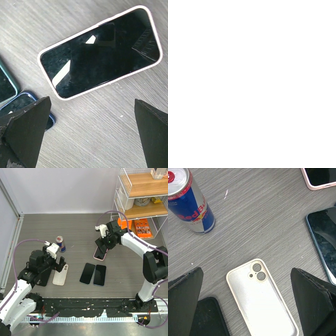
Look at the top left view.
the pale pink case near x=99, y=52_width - 77 millimeters
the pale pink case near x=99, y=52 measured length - 154 millimeters
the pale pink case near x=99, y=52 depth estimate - 195 millimeters
